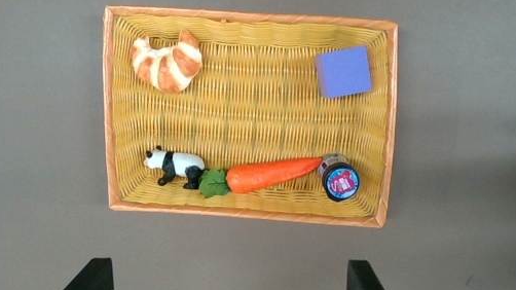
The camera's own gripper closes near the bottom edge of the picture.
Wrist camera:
<question>The croissant at (171,67), left or right of the fingertips, and how much, in m?</question>
<answer>left: 0.107</answer>
<question>Up-down offset from the TCP line to the croissant at (171,67), per the wrist camera, in m?</question>
<answer>up: 0.119</answer>
<question>How far forward, along the gripper's axis, is the croissant at (171,67) from the tips of the jaws, in m? Leave out the unit.</question>
<answer>0.401</answer>
<question>Tell me the gap between the fingertips and the carrot at (246,179). Report lengths in m. Leave out the unit.</question>
<answer>0.423</answer>
